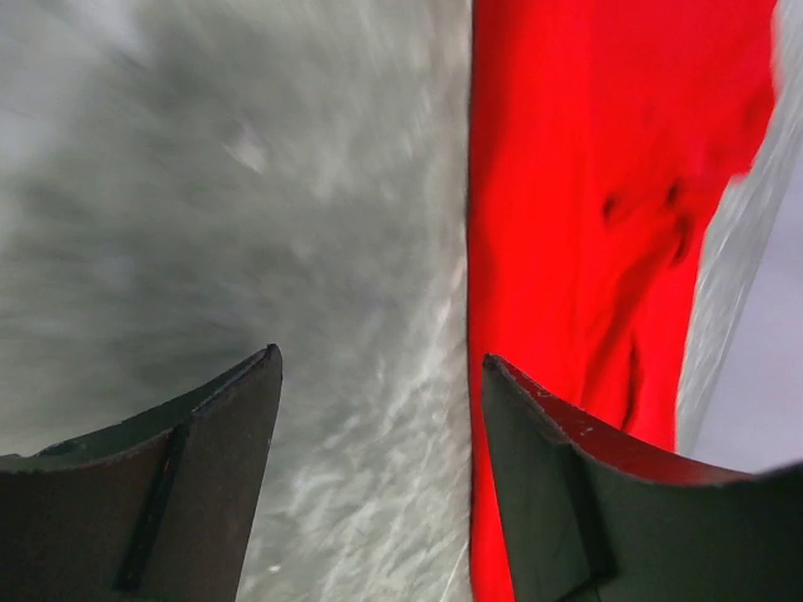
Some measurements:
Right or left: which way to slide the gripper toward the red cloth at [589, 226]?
Right
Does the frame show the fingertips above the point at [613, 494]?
Yes
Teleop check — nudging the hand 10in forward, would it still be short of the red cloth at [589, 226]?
No
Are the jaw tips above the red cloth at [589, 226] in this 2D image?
No
